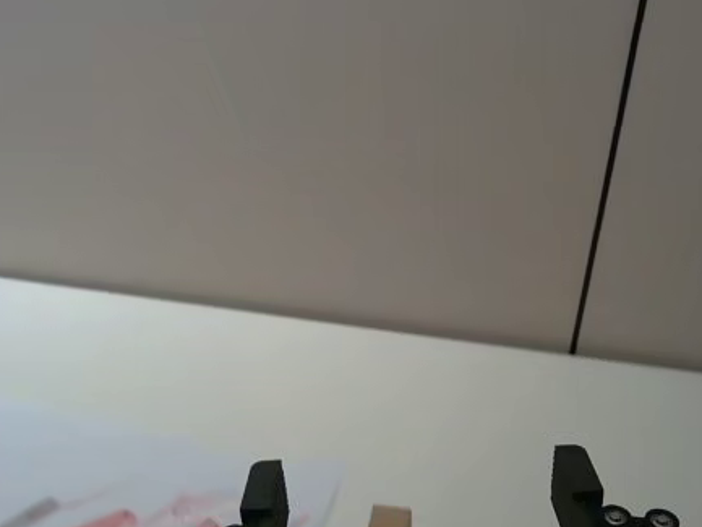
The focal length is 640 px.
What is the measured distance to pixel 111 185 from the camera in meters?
0.514

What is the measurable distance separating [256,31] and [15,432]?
0.955 ft

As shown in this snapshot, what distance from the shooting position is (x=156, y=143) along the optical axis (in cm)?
47.9

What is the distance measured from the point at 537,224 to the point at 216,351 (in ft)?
0.800

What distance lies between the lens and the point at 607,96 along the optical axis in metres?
0.355

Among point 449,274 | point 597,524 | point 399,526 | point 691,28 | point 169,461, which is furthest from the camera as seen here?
point 449,274

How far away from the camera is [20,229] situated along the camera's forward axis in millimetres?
573

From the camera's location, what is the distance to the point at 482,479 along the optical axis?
0.360 meters

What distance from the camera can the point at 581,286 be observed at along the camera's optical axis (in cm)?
41.8

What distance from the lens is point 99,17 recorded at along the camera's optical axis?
443 mm

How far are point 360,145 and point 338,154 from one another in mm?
18

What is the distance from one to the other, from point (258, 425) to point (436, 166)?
0.658 ft

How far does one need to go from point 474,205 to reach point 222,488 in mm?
233

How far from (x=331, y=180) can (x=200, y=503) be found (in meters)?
0.222

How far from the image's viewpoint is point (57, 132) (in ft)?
1.656

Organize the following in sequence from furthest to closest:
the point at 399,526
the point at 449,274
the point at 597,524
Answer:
the point at 449,274
the point at 399,526
the point at 597,524

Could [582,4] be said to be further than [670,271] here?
No

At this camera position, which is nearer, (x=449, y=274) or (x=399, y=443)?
(x=399, y=443)

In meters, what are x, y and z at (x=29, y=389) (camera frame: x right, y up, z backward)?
(-0.215, -0.086, -0.439)

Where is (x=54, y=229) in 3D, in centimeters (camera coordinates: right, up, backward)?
(-24.8, 2.8, -55.9)

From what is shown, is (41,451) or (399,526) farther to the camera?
(41,451)

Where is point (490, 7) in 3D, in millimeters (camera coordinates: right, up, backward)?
(77, 141, -356)

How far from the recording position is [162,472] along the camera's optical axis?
14.77 inches
